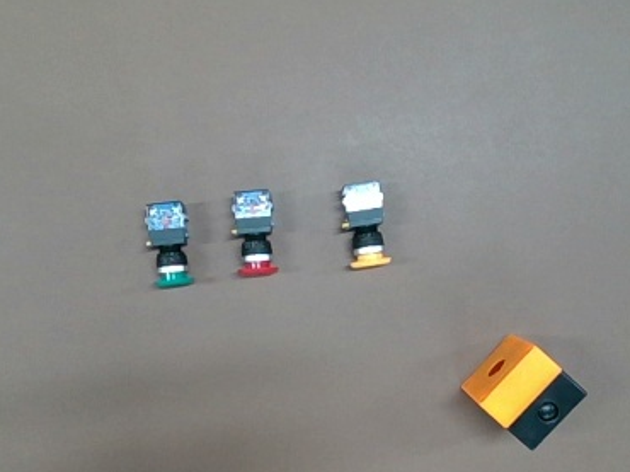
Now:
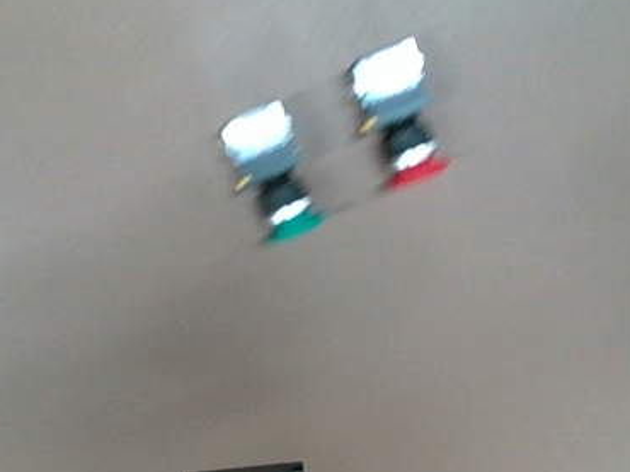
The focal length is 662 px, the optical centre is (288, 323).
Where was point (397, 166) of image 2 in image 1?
[245, 261]
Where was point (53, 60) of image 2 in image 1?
[60, 138]
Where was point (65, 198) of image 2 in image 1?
[38, 220]
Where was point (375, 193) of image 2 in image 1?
[231, 277]
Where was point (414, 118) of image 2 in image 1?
[263, 237]
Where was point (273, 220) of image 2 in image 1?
[160, 272]
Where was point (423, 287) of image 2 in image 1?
[248, 346]
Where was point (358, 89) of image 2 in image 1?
[234, 209]
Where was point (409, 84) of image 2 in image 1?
[263, 215]
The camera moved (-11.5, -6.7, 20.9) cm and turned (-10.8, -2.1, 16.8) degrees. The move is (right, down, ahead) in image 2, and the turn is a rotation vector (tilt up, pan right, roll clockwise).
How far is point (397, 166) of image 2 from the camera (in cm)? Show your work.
Same point in image 1: (245, 261)
Lens distortion: small
With the camera's turn undone = (245, 261) rotated by (10.8, 2.1, -16.8) degrees = (233, 146)
Parallax in x = 233 - 397 = -164 px
Pixels from centre = 233 - 288 = -55 px
Depth = (focal length * move right - pixels from centre * move ahead) / parallax = (662 * (-11.5) - (-55) * 20.9) / (-164) = (-7613 - (-1149.5)) / (-164) = -6463.5 / (-164) = 39.4 cm
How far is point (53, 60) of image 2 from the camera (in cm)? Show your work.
Same point in image 1: (60, 138)
Lens distortion: small
With the camera's turn undone = (60, 138) rotated by (10.8, 2.1, -16.8) degrees = (9, 77)
Parallax in x = 9 - 53 = -44 px
Pixels from centre = 9 - 288 = -279 px
Depth = (focal length * move right - pixels from centre * move ahead) / parallax = (662 * (-11.5) - (-279) * 20.9) / (-44) = (-7613 - (-5831.1)) / (-44) = -1781.9 / (-44) = 40.5 cm
